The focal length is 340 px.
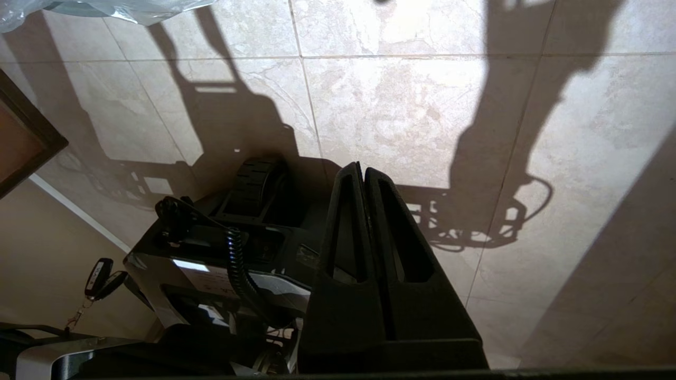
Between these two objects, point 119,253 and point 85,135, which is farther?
point 119,253

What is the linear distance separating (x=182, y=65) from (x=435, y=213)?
0.503 m

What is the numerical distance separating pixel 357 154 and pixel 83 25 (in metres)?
0.478

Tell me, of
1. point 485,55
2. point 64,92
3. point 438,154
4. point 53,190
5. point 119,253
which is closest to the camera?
point 485,55

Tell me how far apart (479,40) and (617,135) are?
23.3 centimetres

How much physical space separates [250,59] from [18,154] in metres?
0.561

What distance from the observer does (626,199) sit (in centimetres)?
51.9

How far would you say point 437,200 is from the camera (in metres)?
0.618

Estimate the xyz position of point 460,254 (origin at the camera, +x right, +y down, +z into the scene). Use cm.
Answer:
(25.4, 13.1, 71.6)

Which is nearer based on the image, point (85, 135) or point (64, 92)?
point (64, 92)

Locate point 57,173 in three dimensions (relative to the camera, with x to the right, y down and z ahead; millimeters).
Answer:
(-725, -48, 874)

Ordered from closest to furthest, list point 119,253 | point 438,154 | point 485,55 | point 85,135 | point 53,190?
point 485,55
point 438,154
point 85,135
point 53,190
point 119,253

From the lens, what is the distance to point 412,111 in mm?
497

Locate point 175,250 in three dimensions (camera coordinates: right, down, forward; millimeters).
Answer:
(-230, 83, 477)

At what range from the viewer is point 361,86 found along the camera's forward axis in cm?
48.8

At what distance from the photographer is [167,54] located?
0.529 meters

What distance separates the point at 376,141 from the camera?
0.554 m

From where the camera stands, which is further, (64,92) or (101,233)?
(101,233)

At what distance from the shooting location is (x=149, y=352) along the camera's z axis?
0.425m

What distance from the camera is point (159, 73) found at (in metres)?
0.560

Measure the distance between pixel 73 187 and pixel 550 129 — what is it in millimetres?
1099

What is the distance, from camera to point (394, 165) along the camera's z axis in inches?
22.87

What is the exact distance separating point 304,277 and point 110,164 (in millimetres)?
623
